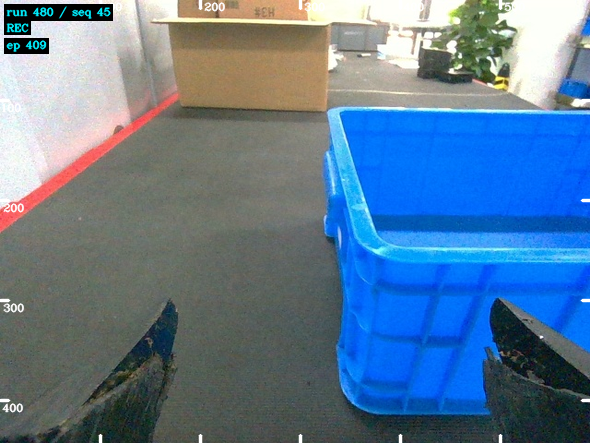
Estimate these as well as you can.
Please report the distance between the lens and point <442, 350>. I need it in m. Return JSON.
{"result_m": 0.266}

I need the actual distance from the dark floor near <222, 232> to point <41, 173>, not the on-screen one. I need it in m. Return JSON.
{"result_m": 0.419}

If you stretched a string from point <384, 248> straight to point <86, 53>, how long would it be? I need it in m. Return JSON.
{"result_m": 0.897}

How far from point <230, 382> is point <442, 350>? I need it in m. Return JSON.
{"result_m": 0.183}

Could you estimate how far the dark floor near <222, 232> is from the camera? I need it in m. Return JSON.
{"result_m": 0.541}

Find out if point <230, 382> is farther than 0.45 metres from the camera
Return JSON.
{"result": false}

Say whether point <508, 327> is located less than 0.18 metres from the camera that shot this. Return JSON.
{"result": true}

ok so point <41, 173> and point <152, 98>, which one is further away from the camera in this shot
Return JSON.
{"result": "point <152, 98>"}

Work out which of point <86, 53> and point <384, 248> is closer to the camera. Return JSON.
{"result": "point <384, 248>"}

